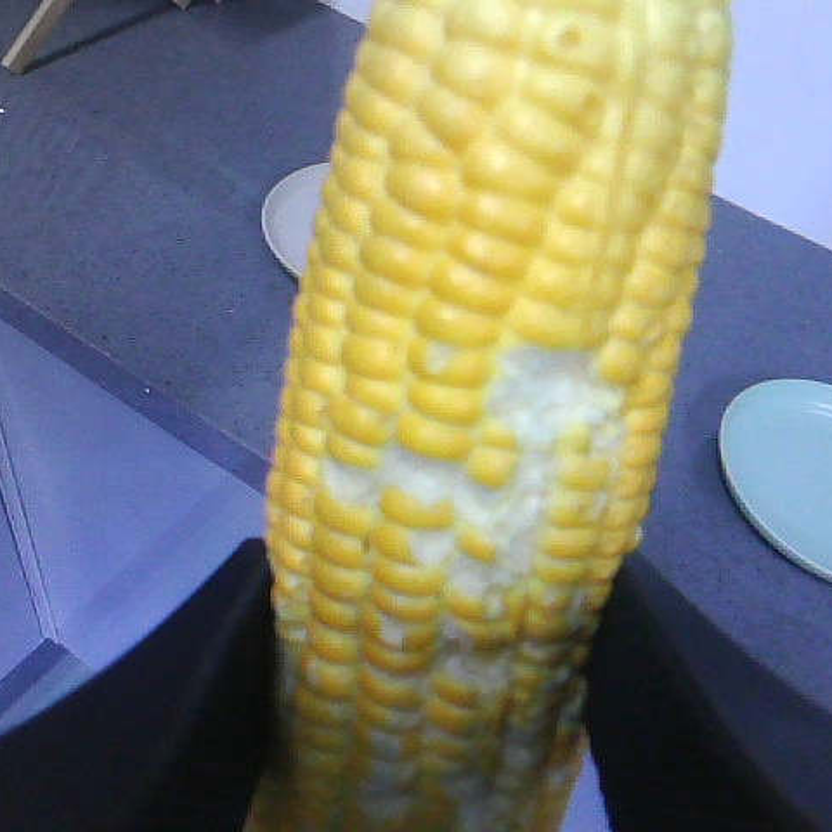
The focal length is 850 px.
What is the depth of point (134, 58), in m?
0.880
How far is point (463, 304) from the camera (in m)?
0.084
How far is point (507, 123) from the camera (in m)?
0.079
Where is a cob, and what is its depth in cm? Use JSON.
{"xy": [493, 311], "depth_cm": 8.4}
